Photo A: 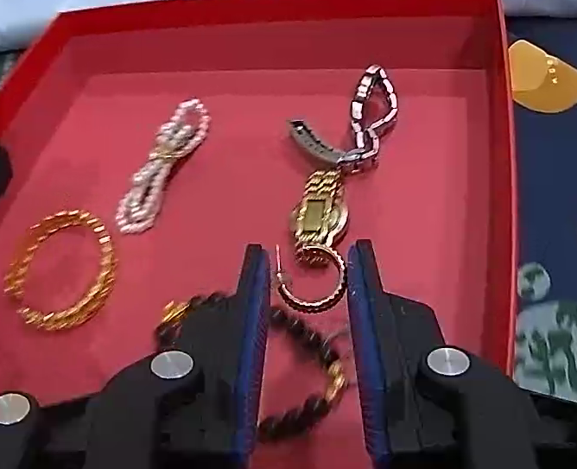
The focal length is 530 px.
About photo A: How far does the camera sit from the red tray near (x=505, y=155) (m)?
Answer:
About 0.160 m.
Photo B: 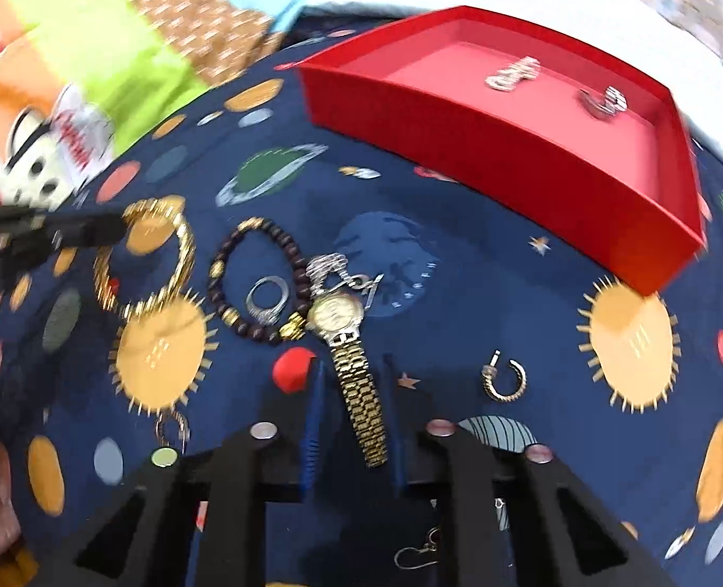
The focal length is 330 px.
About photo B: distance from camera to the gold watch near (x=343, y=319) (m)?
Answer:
Maybe 0.133 m.
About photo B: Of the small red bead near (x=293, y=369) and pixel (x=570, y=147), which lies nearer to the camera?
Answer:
The small red bead near (x=293, y=369), by the look of it.
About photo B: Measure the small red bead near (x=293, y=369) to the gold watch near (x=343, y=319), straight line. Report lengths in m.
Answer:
Looks like 0.030 m.
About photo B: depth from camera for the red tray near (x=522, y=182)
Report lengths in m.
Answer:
0.134 m, roughly.
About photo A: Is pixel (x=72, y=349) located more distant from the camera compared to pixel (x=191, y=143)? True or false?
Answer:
false
